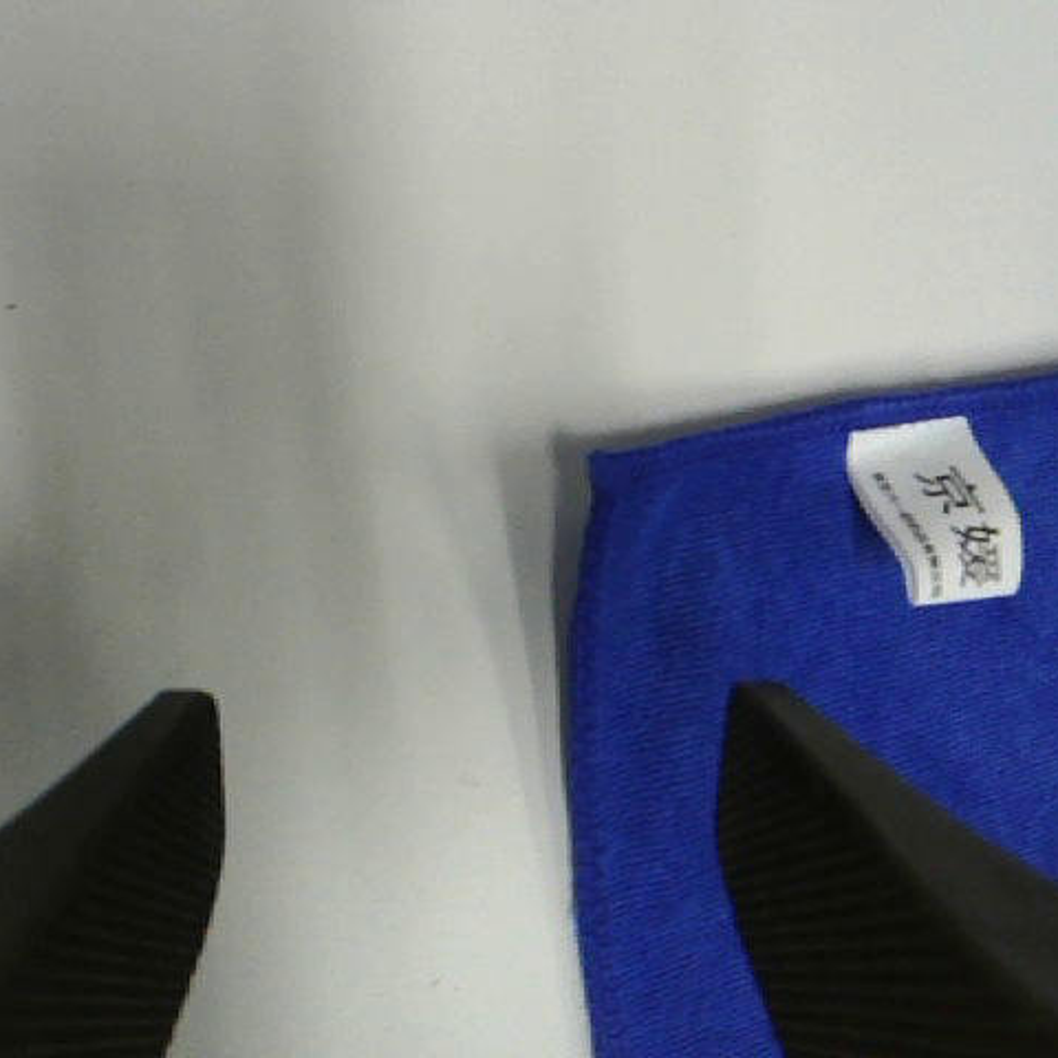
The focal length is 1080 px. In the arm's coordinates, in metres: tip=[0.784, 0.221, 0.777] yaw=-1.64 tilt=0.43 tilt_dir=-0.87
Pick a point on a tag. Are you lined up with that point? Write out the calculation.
Tag: pixel (933, 508)
Where the gripper would land: (356, 661)
Gap right in the image ≈ 0.098 m
Gap up in the image ≈ 0.024 m
Image right, in the arm's axes = (cos(yaw), sin(yaw)) = (cos(-1.64), sin(-1.64)) = (-0.069, -0.998)
Image up, in the arm's axes = (-sin(yaw), cos(yaw)) = (0.998, -0.069)
Move = gap right × image right + gap up × image up = 0.098 × (-0.069, -0.998) + 0.024 × (0.998, -0.069) = (0.017, -0.099) m
Goal = tip + move = (0.784, 0.221) + (0.017, -0.099) = (0.801, 0.122) m
Length of the move = √(0.017² + (-0.099)²) = 0.100 m
Lined up (within 0.02 m)? 0.100 ≥ 0.02, so no
